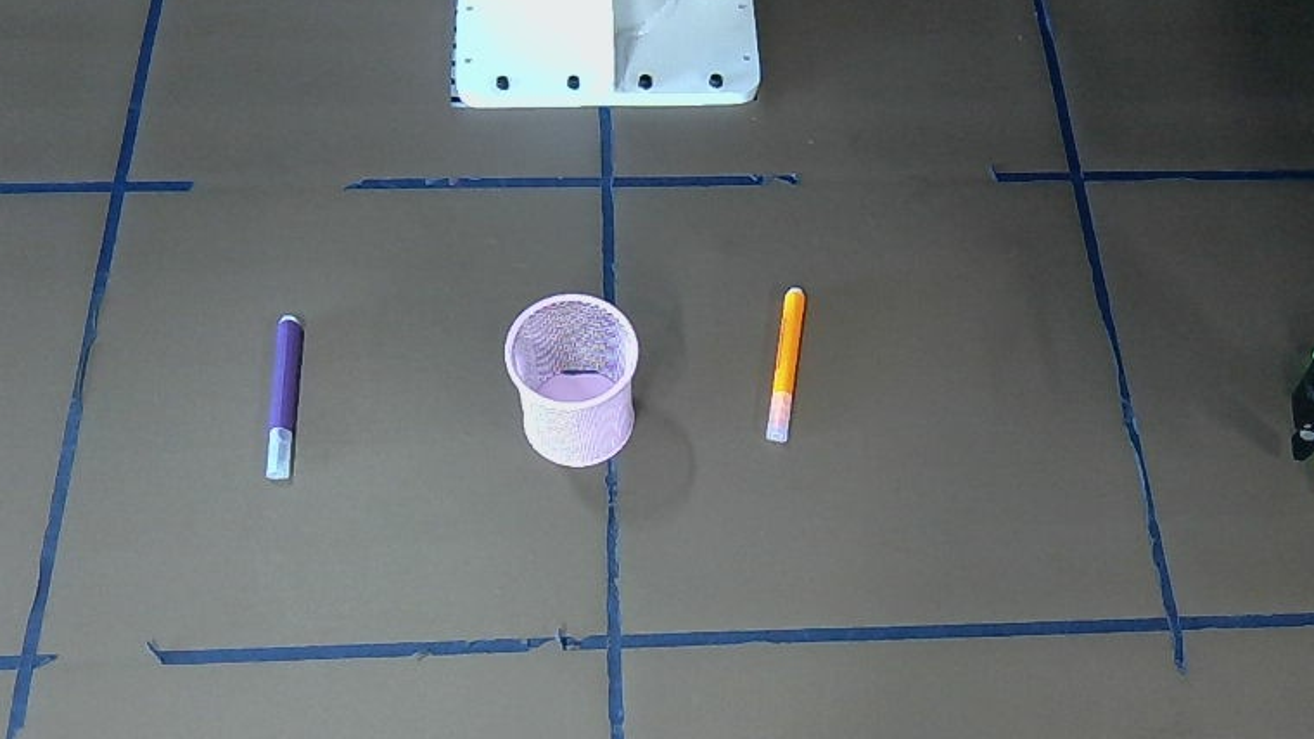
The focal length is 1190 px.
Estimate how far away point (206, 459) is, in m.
0.877
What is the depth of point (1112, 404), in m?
0.931
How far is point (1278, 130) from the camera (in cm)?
105.7
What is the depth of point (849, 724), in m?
0.819
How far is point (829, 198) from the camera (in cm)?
100.6
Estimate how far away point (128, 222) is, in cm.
96.0
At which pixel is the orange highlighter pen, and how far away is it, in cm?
(792, 310), 94.5 cm
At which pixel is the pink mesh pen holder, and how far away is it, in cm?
(571, 357), 91.1 cm
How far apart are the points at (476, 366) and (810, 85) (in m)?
0.399
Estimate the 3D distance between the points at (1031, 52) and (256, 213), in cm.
68.9
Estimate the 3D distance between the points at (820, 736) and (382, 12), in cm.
73.9
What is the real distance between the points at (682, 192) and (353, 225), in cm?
27.1
